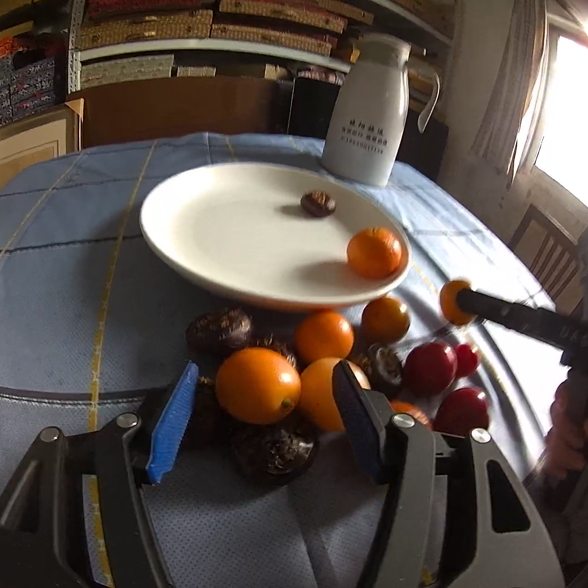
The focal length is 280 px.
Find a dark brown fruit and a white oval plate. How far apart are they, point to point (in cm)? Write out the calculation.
Dark brown fruit: pixel (317, 203), depth ≈ 30.0 cm
White oval plate: pixel (223, 235), depth ≈ 25.9 cm
Difference in the image plane ≈ 11.0 cm
Depth difference = 30.0 − 25.9 = 4.1 cm
Distance = √(difference in the image plane² + depth difference²) = √(11.0² + 4.1²) = 11.7 cm
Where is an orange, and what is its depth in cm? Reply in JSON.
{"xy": [257, 385], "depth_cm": 11.2}
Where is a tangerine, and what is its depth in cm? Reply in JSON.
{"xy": [373, 251], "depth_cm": 21.1}
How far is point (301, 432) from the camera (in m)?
0.12
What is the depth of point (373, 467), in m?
0.06
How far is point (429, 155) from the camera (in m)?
1.18
